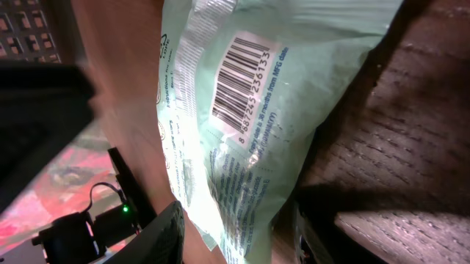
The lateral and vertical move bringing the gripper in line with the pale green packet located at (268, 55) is 0.9 centimetres right and 6.3 centimetres up.
